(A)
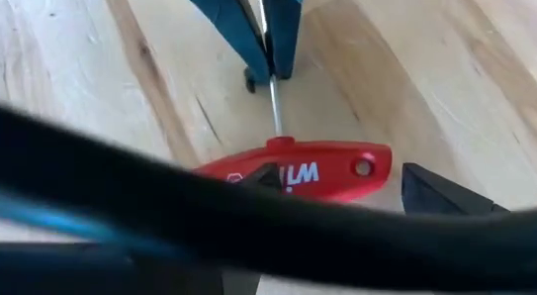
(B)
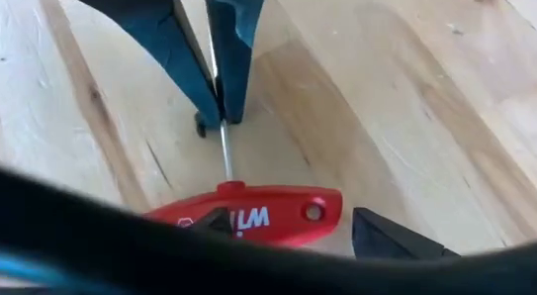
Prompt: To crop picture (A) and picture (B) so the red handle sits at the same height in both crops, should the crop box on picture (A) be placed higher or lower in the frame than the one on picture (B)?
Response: higher

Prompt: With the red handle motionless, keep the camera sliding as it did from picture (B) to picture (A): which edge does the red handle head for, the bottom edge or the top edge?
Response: the top edge

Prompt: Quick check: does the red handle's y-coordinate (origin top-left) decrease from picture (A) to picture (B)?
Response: no

